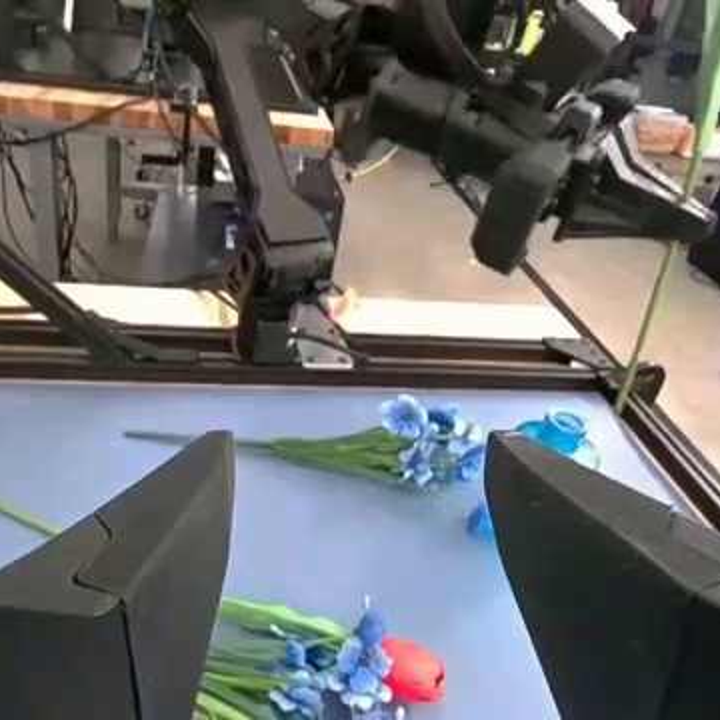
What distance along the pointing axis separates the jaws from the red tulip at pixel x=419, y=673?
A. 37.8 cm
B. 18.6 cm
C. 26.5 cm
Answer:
B.
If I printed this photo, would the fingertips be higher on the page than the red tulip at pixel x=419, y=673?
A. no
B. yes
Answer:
B.
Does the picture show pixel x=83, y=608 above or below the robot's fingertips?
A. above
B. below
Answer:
B.
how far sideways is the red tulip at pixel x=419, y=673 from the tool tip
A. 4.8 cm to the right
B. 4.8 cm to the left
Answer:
A.
